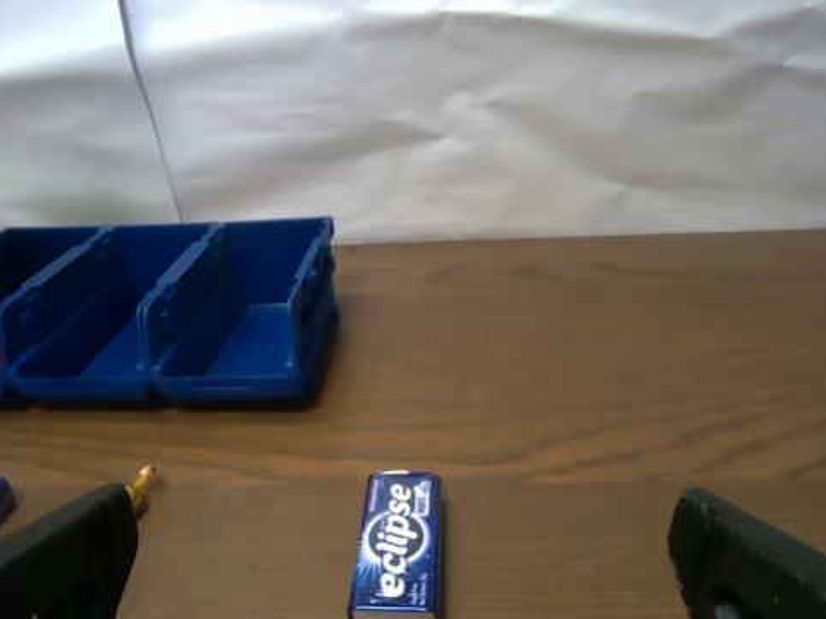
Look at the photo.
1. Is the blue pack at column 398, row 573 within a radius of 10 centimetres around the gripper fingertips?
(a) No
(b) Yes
a
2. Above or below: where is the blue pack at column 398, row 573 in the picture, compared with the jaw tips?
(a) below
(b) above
a
